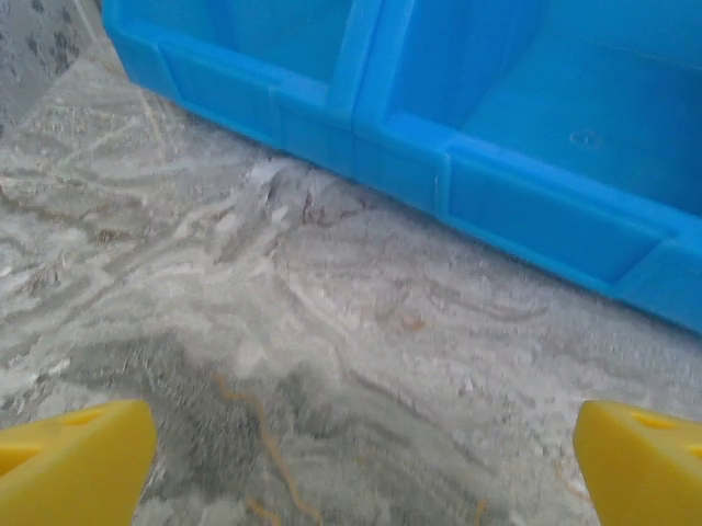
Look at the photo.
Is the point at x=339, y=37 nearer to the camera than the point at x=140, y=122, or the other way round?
The point at x=140, y=122.
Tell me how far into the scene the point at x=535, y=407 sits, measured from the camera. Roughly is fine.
Roughly 6 in.
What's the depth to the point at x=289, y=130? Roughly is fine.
Roughly 7 in.
